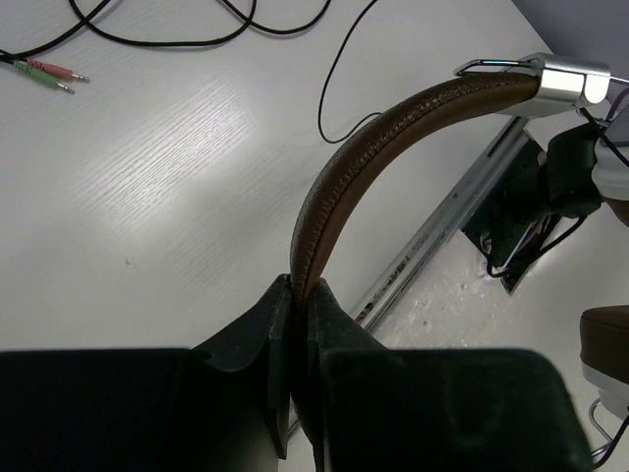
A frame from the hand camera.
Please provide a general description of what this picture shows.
The picture shows dark gripper fingers holding the brown, stitched headband of a headset above a pale surface with black cables and audio plugs lying on it.
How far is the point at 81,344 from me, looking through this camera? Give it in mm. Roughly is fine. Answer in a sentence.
The photo places the point at 81,344 at a depth of 320 mm.
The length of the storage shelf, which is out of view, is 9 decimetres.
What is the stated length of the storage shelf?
The stated length of the storage shelf is 9 decimetres.
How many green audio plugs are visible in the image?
One green plug.
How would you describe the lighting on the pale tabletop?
The lighting is uneven, with a soft bright reflection on part of the surface and dimmer areas around it.
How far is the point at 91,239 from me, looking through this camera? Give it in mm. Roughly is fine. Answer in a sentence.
Looking through the camera, the point at 91,239 is about 337 mm away.
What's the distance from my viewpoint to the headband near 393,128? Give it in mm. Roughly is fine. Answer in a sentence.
The depth at the headband near 393,128 is 117 mm.
